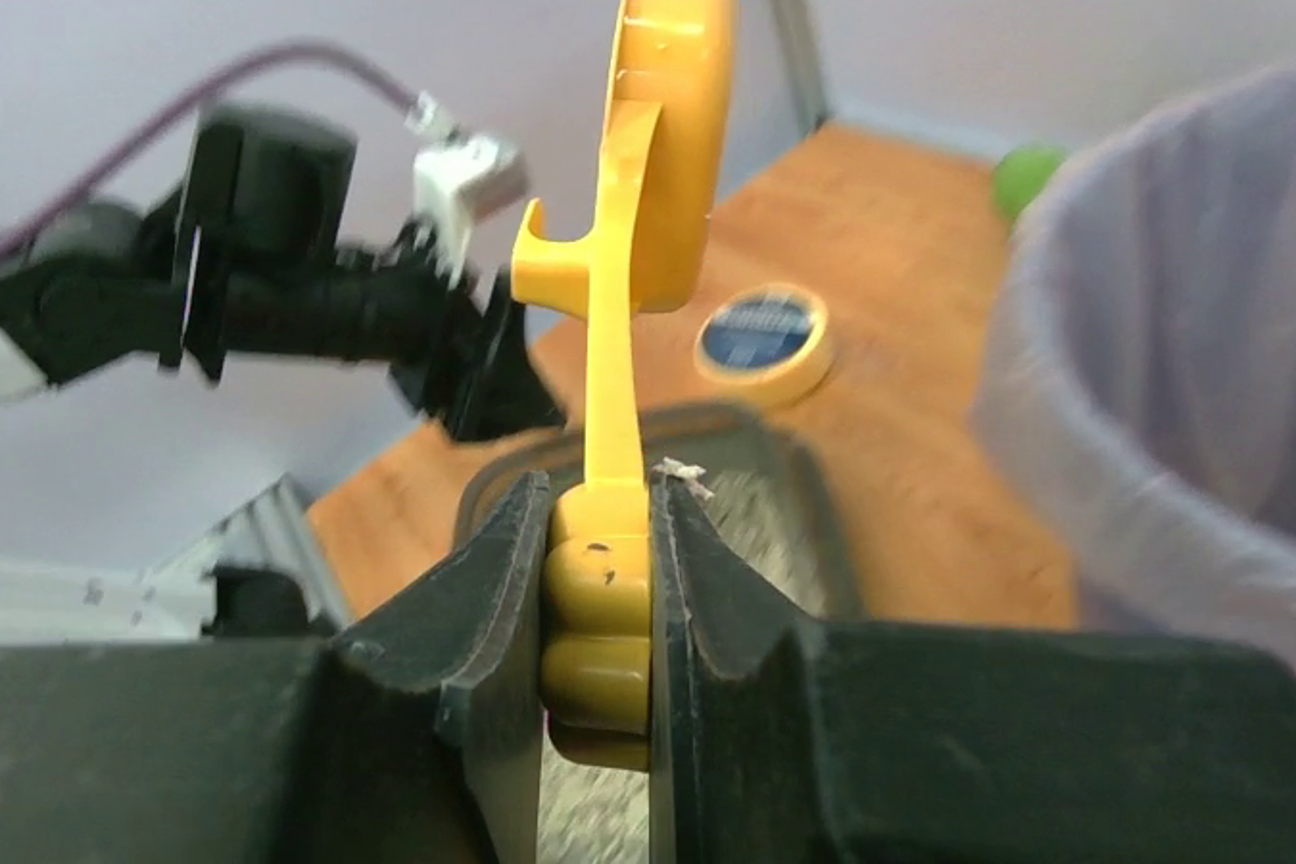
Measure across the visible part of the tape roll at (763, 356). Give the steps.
Physical size ≈ 10.5 cm
Edge pixels: (696, 356), (827, 339)
Size in the image = √((827 - 696)² + (356 - 339)²) = 132 px
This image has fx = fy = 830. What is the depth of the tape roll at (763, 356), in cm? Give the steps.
Depth = focal length · physical size / size in the image = 830 · 10.5 / 132 = 66.0 cm
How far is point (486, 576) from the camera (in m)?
0.10
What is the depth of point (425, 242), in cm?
43.7
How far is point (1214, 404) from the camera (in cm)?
34.3
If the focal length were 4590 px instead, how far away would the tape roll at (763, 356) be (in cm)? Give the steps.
Depth = focal length · physical size / size in the image = 4590 · 10.5 / 132 = 365.1 cm
